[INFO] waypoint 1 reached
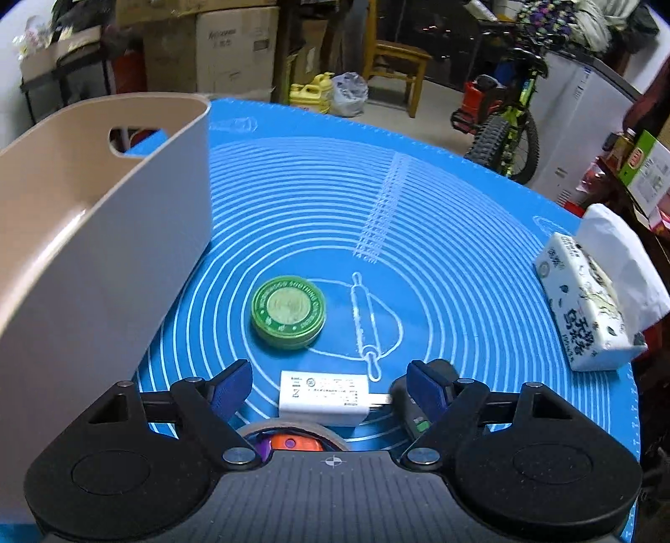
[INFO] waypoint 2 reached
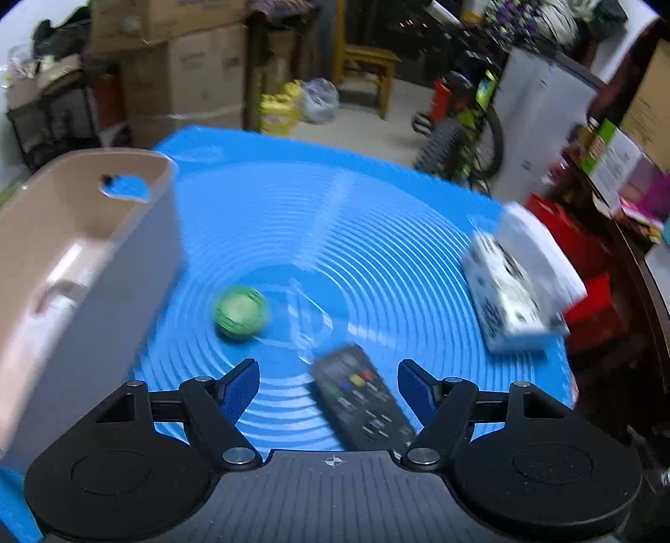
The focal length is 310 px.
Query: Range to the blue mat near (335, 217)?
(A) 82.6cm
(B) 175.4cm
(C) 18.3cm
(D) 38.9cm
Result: (D)
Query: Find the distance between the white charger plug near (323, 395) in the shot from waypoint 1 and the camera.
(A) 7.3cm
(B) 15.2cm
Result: (B)
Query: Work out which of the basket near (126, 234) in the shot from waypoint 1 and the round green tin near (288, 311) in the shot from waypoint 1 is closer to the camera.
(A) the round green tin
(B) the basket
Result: (B)
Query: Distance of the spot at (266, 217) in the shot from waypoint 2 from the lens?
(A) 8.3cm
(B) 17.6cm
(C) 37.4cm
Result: (C)
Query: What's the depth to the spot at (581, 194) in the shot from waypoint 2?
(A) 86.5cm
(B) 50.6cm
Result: (A)
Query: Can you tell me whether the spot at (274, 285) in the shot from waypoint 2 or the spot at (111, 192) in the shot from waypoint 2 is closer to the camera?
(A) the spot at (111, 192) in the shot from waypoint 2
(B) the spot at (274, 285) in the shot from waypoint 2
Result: (B)
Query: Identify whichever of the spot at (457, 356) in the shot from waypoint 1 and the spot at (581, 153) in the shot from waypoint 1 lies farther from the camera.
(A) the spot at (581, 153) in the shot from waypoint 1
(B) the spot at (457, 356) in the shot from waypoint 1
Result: (A)
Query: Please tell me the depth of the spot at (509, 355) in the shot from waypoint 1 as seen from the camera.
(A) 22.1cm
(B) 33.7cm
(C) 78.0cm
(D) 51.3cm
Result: (A)
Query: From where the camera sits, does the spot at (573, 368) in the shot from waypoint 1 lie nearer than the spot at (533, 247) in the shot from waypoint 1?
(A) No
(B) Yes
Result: (B)
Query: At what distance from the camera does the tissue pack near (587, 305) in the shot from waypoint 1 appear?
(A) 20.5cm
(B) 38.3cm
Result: (A)
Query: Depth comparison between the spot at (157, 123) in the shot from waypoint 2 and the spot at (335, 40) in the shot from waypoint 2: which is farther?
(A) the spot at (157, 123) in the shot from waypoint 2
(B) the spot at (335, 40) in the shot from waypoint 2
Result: (B)
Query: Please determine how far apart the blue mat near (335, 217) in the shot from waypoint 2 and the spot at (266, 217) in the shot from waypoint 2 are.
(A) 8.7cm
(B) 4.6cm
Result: (A)
